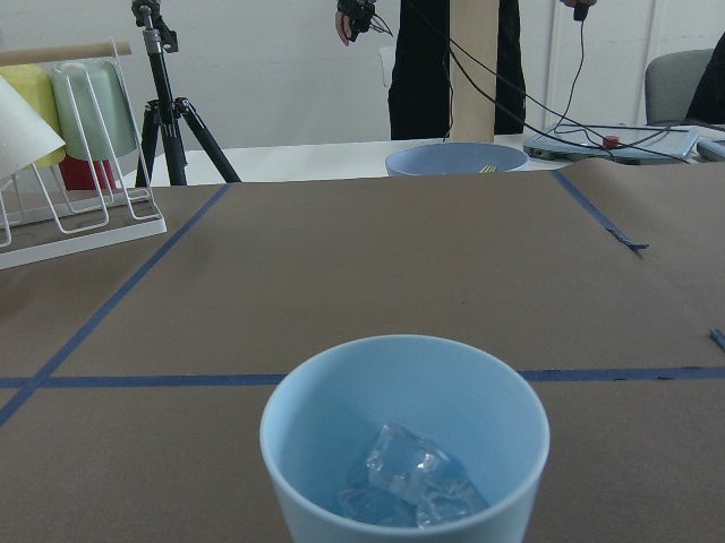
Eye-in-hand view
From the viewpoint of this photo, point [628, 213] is 49.4 cm away.
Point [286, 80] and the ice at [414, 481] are 241.4 cm apart.
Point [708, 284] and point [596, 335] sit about 11.3 cm from each other.
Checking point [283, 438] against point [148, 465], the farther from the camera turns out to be point [148, 465].
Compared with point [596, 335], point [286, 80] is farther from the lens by 205.0 cm.
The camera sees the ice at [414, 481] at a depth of 17.7 cm.
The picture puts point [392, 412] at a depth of 18.1 cm.
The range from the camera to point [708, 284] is 36.6 cm.
